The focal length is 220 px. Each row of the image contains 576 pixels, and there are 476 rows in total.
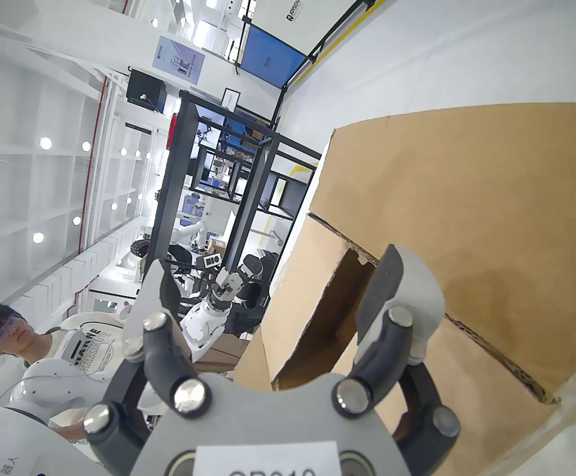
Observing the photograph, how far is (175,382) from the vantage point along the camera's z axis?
0.062 m

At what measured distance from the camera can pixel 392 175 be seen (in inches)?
7.24

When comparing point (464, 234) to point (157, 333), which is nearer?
point (157, 333)

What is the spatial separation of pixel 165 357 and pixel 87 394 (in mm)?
688

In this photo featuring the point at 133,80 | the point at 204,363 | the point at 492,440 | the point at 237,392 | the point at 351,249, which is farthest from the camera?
the point at 133,80

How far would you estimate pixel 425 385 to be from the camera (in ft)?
0.245

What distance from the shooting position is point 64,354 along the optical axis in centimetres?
67.0

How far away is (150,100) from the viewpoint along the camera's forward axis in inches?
123.91

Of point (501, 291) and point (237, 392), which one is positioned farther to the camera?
point (501, 291)

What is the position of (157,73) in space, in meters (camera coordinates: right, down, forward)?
(-1.788, -2.397, 2.937)

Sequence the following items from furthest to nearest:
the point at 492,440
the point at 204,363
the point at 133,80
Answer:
1. the point at 133,80
2. the point at 204,363
3. the point at 492,440

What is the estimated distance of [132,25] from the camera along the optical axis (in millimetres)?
2599

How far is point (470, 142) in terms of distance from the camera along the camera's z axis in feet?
0.417

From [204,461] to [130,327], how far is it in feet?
0.186

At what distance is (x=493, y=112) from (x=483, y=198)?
53 mm

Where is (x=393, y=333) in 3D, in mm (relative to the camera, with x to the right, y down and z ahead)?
(36, 30, 71)

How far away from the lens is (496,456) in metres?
0.091

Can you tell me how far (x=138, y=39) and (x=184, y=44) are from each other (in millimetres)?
605

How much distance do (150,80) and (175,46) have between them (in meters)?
0.611

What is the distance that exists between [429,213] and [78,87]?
543.5cm

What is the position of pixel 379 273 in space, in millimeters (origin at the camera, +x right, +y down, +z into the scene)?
(42, 15, 95)

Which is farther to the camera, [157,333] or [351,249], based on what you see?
[351,249]

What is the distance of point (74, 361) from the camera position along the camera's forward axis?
688 millimetres
